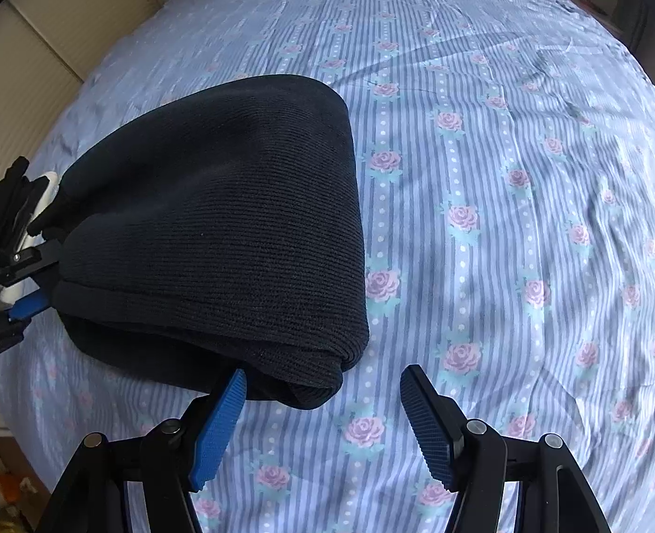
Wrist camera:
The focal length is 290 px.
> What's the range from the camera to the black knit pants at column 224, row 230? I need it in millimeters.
103 mm.
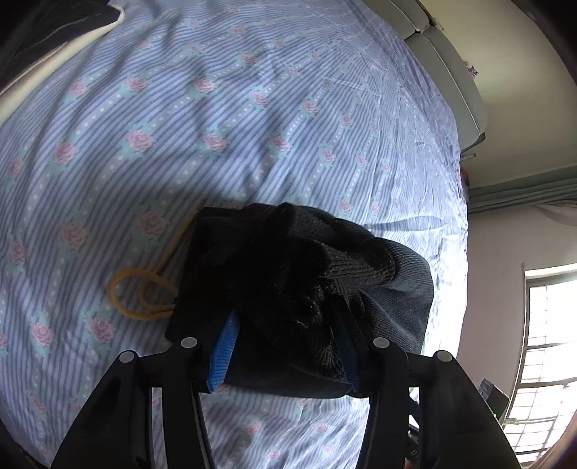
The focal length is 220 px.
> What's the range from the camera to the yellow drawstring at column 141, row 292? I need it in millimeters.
128 mm.
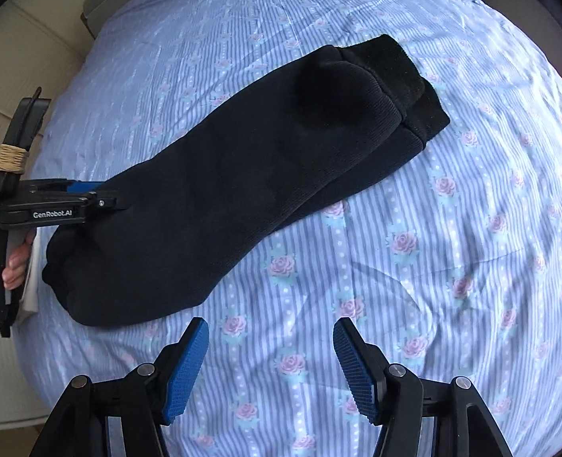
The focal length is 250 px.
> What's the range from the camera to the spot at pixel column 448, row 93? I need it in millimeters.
199 mm.
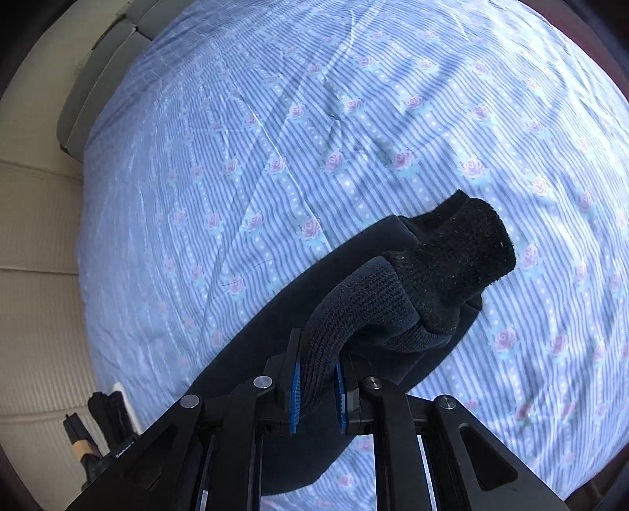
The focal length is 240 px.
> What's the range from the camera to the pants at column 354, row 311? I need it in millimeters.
93 mm.
